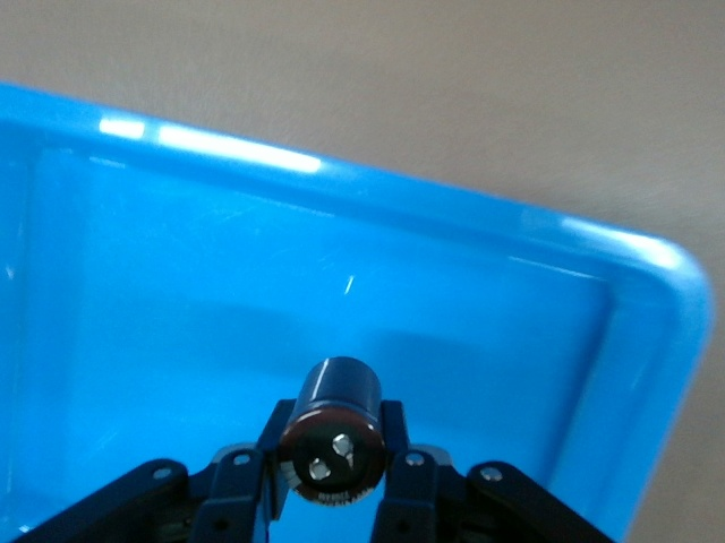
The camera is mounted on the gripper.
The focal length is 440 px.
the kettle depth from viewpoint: Not in this picture
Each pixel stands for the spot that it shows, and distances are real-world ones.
the spot at pixel (215,420) → the spot at pixel (549,87) length: 233 millimeters
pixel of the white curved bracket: Not in this picture
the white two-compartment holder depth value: Not visible
capacitor position in the image: (335,425)
the spot at pixel (349,471) camera range: 130 millimeters
